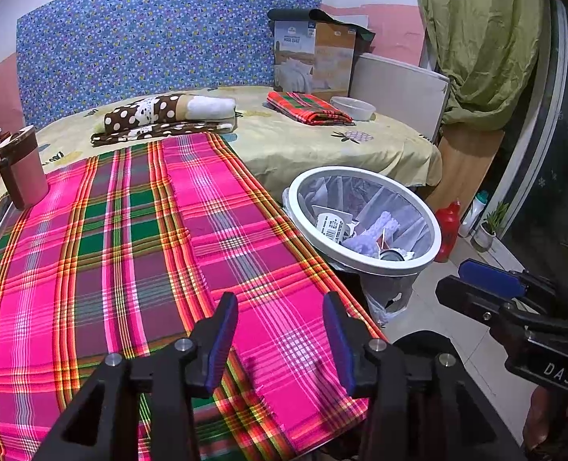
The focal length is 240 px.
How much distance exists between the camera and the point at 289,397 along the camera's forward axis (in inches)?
5.83

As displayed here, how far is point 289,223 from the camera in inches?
11.74

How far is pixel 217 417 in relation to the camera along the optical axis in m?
0.129

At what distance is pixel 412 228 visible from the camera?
15.19 inches

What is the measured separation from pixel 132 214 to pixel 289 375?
0.271 m

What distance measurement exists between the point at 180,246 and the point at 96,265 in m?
0.105

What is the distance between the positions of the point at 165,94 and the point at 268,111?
0.680 meters

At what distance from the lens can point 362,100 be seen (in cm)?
127.3

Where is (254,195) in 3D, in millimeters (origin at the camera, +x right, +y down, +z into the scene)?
(-41, -49, 338)

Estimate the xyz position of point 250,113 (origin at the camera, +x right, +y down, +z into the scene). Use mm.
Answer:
(-135, -481, 919)

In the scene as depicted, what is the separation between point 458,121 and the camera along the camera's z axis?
31.67 inches

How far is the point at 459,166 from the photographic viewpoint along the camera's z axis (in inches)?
35.90

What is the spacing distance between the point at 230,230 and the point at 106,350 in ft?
0.610

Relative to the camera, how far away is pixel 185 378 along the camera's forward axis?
5.9cm

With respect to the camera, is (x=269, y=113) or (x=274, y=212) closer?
(x=274, y=212)

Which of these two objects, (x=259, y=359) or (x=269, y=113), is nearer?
(x=259, y=359)

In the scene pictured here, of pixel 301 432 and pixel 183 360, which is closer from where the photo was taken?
pixel 183 360

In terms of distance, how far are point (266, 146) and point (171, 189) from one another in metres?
0.399

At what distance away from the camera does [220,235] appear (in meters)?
0.270

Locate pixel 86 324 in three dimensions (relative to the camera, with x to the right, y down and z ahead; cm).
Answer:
(-18.3, 8.6, 15.9)

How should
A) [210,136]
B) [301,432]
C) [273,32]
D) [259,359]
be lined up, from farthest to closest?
1. [273,32]
2. [210,136]
3. [259,359]
4. [301,432]

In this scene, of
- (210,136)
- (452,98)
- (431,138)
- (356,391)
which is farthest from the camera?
(431,138)

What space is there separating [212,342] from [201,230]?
0.690 feet
